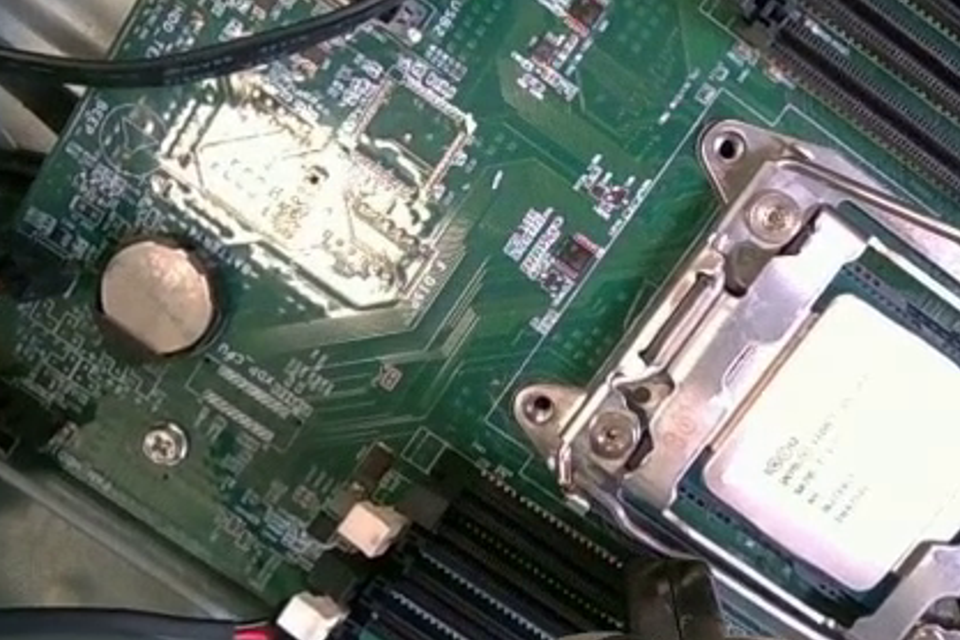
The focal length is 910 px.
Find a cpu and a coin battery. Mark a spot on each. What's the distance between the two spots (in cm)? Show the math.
Cpu: at (862, 440), depth: about 15.3 cm
Coin battery: at (160, 295), depth: about 15.7 cm
Difference across the image: about 12.4 cm
Depth difference = 15.7 - 15.3 = 0.4 cm
Distance = sqrt(difference across the image^2 + depth difference^2) = sqrt(12.4^2 + 0.4^2) = 12.4 cm
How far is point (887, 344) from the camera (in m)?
0.15
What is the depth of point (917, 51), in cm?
14.5
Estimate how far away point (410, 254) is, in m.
0.16
